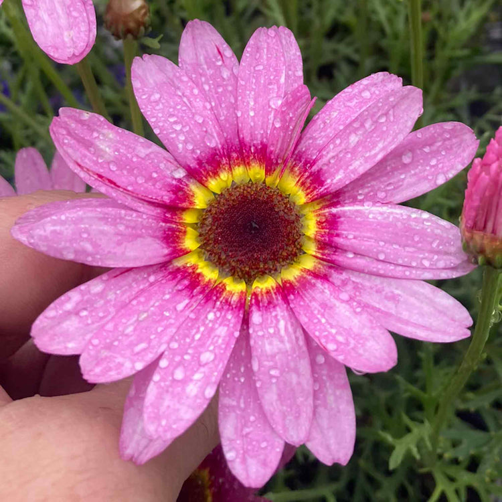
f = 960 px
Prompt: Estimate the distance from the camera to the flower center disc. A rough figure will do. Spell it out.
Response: one hundred fifty-four millimetres

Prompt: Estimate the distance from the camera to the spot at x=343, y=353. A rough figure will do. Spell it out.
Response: one hundred twenty-nine millimetres

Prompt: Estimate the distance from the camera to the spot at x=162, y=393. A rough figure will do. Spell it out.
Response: one hundred twenty-nine millimetres

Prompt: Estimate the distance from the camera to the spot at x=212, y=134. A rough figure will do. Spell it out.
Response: one hundred forty-three millimetres

